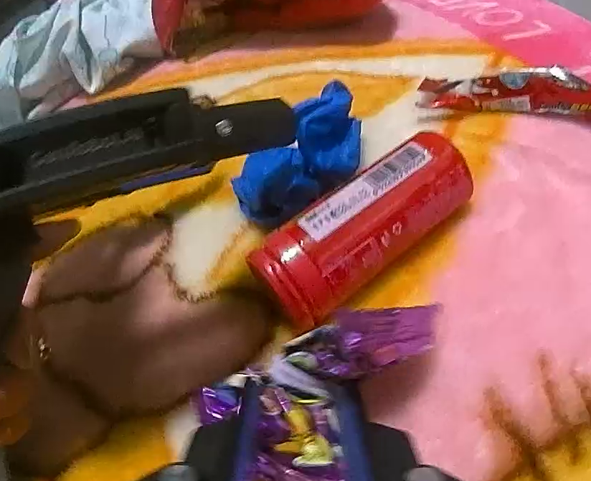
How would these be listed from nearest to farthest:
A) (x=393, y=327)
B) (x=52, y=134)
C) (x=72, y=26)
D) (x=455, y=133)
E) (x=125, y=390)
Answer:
1. (x=52, y=134)
2. (x=393, y=327)
3. (x=125, y=390)
4. (x=455, y=133)
5. (x=72, y=26)

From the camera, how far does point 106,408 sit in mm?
155

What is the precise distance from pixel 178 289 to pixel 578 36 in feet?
1.090

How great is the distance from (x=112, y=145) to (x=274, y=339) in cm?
9.2

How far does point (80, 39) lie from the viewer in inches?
15.26

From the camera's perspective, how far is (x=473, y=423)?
0.382ft

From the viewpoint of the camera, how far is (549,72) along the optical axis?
0.622 ft

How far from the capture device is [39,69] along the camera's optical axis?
40.0 centimetres

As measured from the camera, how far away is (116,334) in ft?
0.592

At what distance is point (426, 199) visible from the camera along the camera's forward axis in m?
0.156

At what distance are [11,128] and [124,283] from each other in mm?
127

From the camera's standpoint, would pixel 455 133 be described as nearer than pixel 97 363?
No

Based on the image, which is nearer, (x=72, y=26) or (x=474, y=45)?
(x=474, y=45)

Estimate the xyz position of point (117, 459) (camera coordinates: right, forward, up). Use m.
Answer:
(-0.066, 0.138, -0.079)

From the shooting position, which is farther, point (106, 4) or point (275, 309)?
point (106, 4)

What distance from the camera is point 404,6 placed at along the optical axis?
0.356 metres

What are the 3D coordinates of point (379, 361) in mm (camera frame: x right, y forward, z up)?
(23, 115, -33)

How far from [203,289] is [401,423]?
0.328 feet

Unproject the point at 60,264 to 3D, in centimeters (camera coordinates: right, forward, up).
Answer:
(-13.5, 22.8, -1.1)

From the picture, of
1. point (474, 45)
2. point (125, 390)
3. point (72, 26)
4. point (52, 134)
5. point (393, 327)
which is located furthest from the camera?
point (72, 26)

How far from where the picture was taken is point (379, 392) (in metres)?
0.132

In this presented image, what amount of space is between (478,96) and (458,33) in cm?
11.7

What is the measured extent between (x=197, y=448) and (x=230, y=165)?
0.175 m
